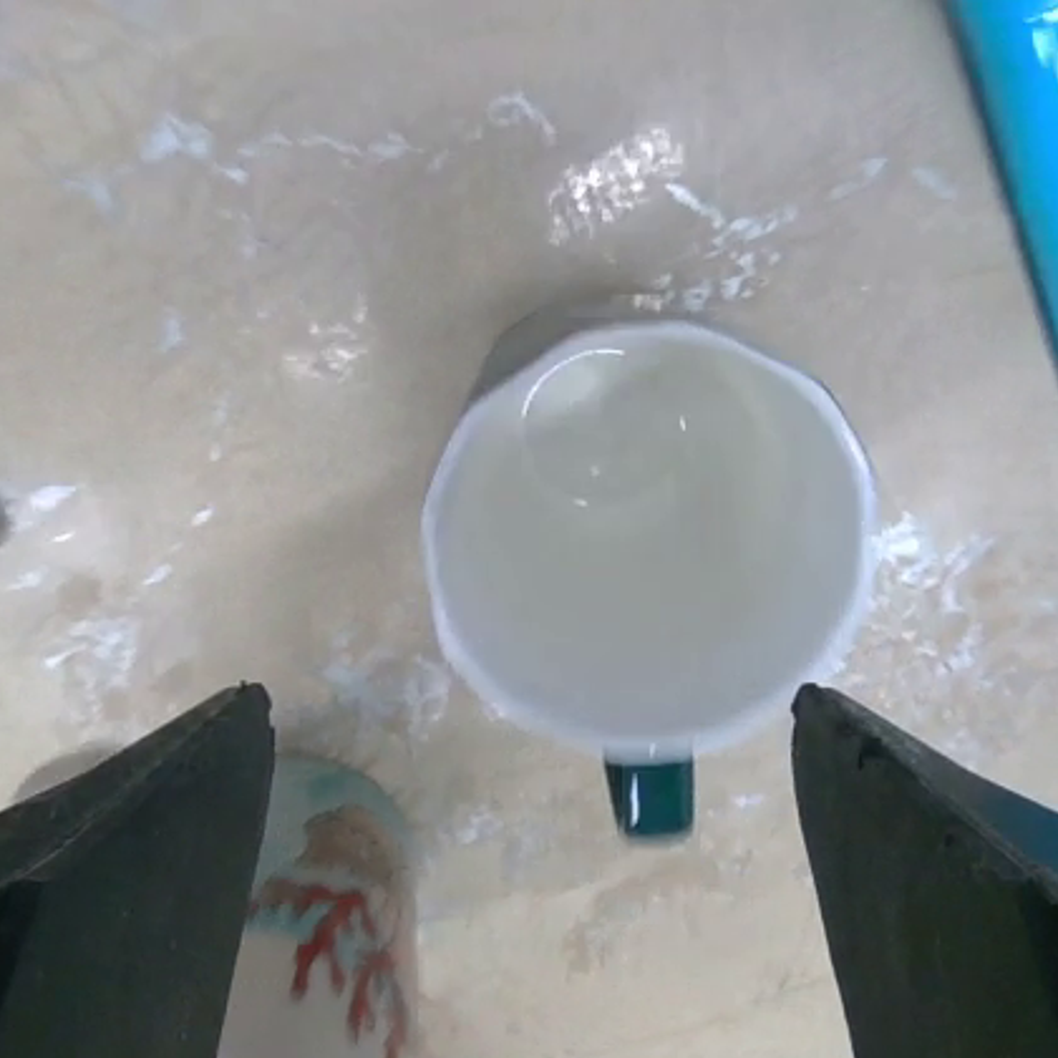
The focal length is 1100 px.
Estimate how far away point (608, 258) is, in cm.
29.1
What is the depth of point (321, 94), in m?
0.274
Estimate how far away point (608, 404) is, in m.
0.304
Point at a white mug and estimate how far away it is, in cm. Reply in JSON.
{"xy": [648, 510], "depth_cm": 31.0}
